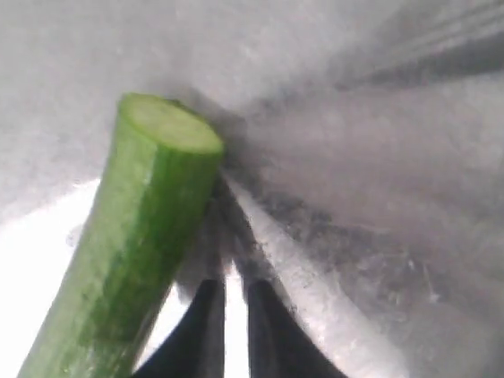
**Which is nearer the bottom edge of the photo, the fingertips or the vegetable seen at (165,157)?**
the fingertips

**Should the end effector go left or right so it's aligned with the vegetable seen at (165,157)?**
left

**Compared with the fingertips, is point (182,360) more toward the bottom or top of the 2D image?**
bottom

